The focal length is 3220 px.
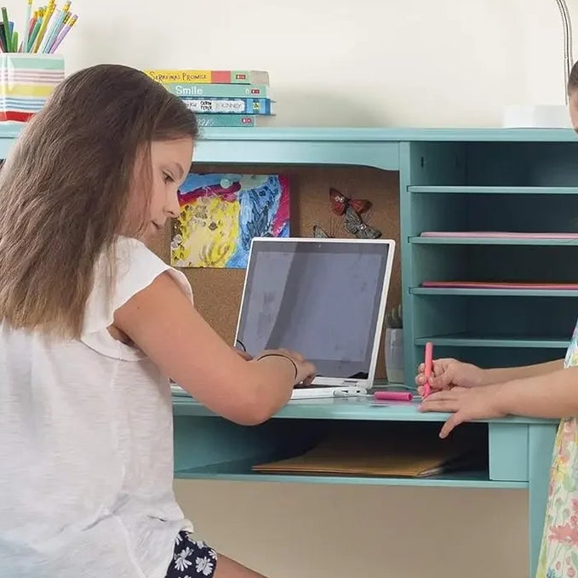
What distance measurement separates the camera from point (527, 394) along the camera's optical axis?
3873mm

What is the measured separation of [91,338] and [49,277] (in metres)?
0.09

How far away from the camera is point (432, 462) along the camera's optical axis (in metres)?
4.15

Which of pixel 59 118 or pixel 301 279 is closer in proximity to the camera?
pixel 59 118

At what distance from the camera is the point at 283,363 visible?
13.3 ft

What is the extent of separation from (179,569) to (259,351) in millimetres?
883

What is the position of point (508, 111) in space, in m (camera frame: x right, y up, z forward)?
(0.31, 0.25, 4.61)

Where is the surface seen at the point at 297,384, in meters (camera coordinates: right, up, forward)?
(0.01, -0.12, 4.17)

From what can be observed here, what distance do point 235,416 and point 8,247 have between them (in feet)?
1.21

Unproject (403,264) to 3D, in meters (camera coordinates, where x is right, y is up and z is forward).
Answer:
(0.16, 0.03, 4.55)

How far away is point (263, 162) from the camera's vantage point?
15.4 ft

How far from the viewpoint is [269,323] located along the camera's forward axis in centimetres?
470

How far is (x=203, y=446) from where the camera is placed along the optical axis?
4310 mm

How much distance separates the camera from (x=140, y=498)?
152 inches

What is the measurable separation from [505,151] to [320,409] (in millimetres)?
940

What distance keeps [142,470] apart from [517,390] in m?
0.46

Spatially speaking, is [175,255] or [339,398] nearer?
[339,398]

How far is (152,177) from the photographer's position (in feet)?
12.8

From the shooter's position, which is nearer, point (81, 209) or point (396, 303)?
point (81, 209)

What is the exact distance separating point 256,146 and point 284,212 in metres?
0.31

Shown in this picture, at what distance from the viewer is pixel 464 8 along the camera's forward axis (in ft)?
16.0
